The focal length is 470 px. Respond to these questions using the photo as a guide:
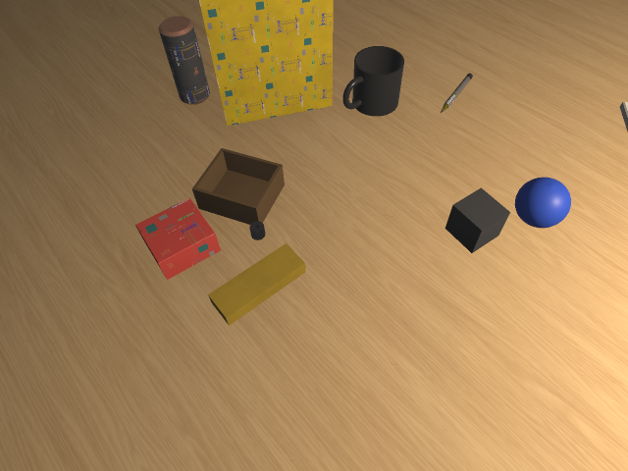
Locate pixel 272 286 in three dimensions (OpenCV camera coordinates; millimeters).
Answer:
(-51, 62, 579)

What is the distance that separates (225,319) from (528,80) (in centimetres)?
66.5

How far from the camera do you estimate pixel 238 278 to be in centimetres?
58.6

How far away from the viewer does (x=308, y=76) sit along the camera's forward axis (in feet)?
2.449

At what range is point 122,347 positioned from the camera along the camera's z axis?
55.9 cm

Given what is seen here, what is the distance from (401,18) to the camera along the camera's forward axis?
0.962 meters

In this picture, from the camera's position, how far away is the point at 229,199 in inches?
24.94

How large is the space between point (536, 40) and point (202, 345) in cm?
82.4

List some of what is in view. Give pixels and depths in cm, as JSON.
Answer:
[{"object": "can", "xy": [184, 59], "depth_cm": 74.4}, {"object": "ball", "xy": [543, 202], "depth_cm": 59.8}, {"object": "box", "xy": [179, 237], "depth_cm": 60.1}, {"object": "tray", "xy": [240, 185], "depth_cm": 70.1}]

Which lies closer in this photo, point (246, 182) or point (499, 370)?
point (499, 370)

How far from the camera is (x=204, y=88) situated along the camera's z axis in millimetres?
803

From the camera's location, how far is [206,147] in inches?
29.72

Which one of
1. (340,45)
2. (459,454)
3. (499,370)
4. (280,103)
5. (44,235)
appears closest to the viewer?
(459,454)

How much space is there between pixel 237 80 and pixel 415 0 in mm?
506

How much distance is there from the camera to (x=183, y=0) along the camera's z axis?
3.363 feet

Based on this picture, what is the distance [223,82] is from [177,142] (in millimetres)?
125

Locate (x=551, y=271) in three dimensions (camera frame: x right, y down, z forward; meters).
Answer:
(0.304, 0.046, 0.606)

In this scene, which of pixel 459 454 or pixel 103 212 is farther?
pixel 103 212
